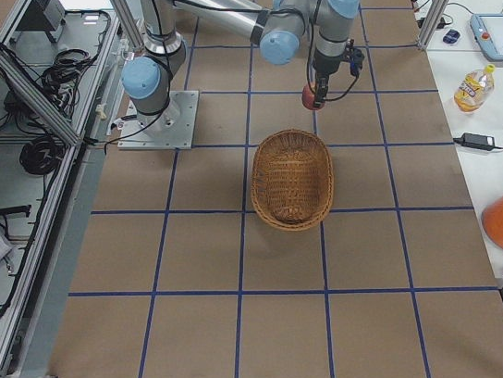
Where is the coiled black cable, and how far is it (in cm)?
(41, 155), 200.7 cm
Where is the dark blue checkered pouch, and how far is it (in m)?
(450, 37), 1.524 m
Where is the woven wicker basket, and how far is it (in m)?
(293, 170), 1.109 m
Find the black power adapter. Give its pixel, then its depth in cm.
(471, 140), 125.8 cm
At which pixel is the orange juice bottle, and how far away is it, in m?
(476, 86), 1.256 m
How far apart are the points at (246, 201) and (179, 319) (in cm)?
37.5
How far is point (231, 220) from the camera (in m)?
1.04
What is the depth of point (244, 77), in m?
1.34
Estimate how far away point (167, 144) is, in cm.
117.9
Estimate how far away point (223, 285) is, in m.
0.95
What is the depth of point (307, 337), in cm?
88.9
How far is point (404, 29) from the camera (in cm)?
146.3
